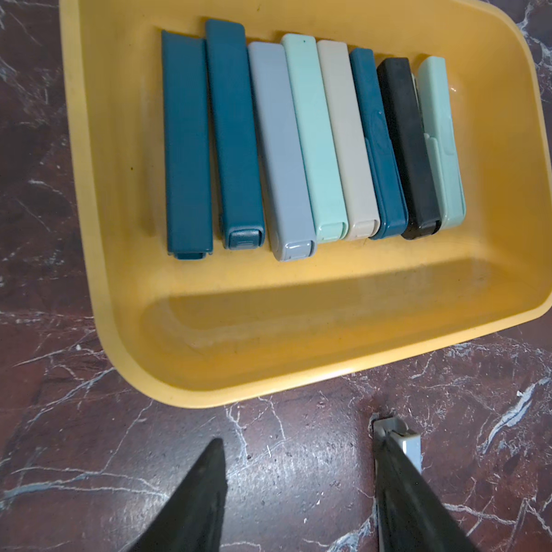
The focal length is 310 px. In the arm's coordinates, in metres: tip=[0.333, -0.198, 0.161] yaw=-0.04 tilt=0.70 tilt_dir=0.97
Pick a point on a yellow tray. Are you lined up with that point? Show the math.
Yellow tray: pixel (232, 326)
Going straight down, the gripper lands at: (244, 394)
Gap right in the picture ≈ 0.007 m (measured in the arm's xy plane; from this camera angle, the point appears left of the landing spot)
Gap up in the picture ≈ 0.029 m
Picture right, in the arm's axes = (cos(yaw), sin(yaw)) = (cos(-0.04), sin(-0.04)) = (0.999, -0.040)
Picture up, in the arm's axes = (-sin(yaw), cos(yaw)) = (0.040, 0.999)
Move = gap right × picture right + gap up × picture up = 0.007 × (0.999, -0.040) + 0.029 × (0.040, 0.999) = (0.008, 0.029) m
Target = tip + move = (0.333, -0.198) + (0.008, 0.029) = (0.341, -0.169) m
Length of the move = √(0.008² + 0.029²) = 0.030 m
Lined up (within 0.02 m)? 0.030 ≥ 0.02, so no
